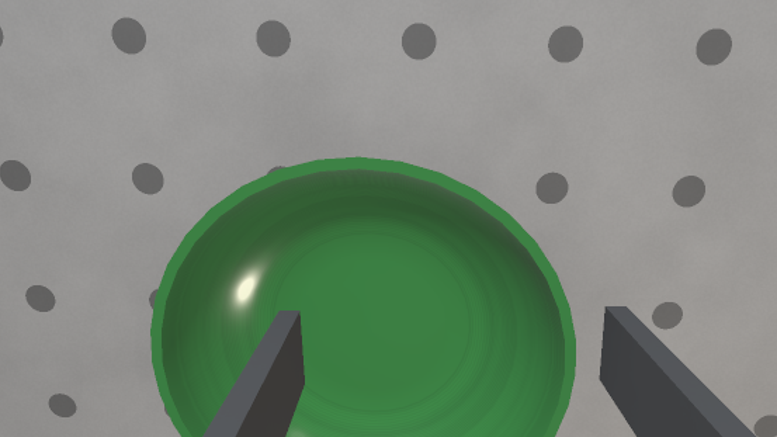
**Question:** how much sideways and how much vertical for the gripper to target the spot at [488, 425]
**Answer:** 1.3 centimeters to the right, 3.4 centimeters down

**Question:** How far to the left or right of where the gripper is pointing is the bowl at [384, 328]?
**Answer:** 2.0 centimeters to the left

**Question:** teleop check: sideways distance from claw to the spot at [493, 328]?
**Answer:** 1.4 centimeters to the right

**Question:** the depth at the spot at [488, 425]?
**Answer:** 17.9 centimeters

